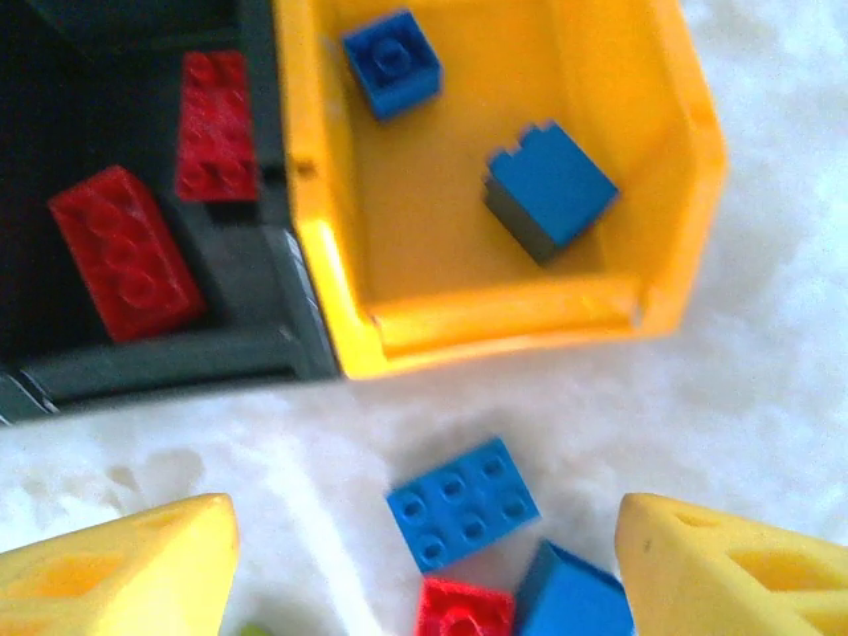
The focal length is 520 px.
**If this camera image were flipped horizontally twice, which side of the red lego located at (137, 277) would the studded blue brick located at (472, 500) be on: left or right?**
Right

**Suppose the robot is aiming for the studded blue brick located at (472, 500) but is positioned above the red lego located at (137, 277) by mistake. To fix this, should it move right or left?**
Right

